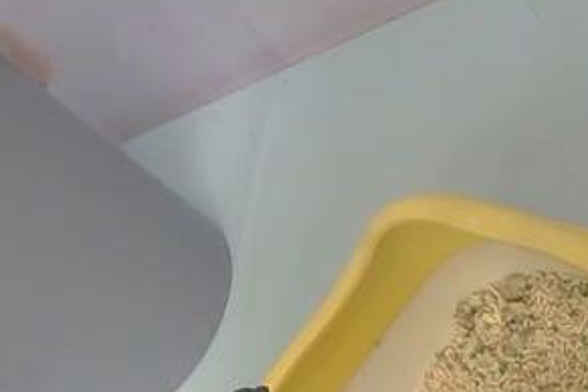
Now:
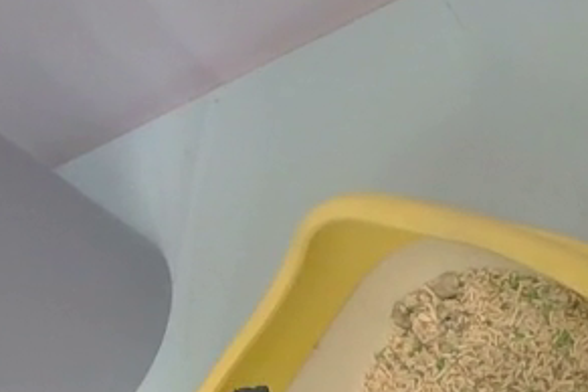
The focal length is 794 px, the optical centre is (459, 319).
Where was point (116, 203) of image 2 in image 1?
[180, 181]
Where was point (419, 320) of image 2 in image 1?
[482, 321]
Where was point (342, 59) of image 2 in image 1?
[412, 45]
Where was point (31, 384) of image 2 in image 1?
[92, 362]
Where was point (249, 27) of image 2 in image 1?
[319, 9]
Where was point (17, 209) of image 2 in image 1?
[85, 188]
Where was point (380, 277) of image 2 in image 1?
[446, 277]
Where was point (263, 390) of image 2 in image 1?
on the gripper
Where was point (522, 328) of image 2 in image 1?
out of view
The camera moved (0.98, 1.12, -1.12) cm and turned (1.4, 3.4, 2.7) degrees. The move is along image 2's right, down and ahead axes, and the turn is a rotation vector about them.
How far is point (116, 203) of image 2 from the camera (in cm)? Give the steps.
In image 1: (180, 181)
Lens distortion: small
Without the rotation = (180, 181) rotated by (-1.4, -3.4, -2.7) degrees = (121, 213)
Shift in y = 213 − 203 = 10 px
Pixels from centre = 213 − 319 = -106 px
Depth = (focal length × move down − pixels from centre × move ahead) ÷ shift = (794 × 1.12 − (-106) × (-1.12)) ÷ 10 = (889.28 − 118.72) ÷ 10 = 770.56 ÷ 10 = 77.1 cm
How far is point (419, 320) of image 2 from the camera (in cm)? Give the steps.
In image 1: (482, 321)
Lens distortion: small
Without the rotation = (482, 321) rotated by (-1.4, -3.4, -2.7) degrees = (435, 340)
Shift in y = 340 − 320 = 20 px
Pixels from centre = 340 − 319 = 21 px
Depth = (focal length × move down − pixels from centre × move ahead) ÷ shift = (794 × 1.12 − 21 × (-1.12)) ÷ 20 = (889.28 − (-23.52)) ÷ 20 = 912.8 ÷ 20 = 45.6 cm
